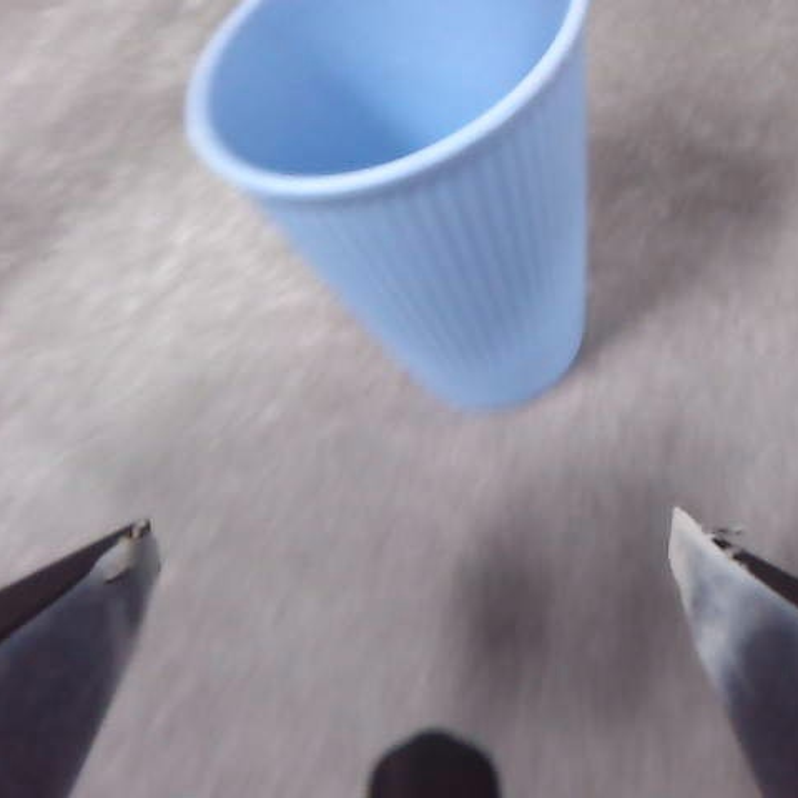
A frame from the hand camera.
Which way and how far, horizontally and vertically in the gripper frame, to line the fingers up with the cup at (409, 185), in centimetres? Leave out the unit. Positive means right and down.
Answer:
(-0.2, -6.0)
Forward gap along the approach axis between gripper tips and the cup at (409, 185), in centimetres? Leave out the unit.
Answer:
2.0
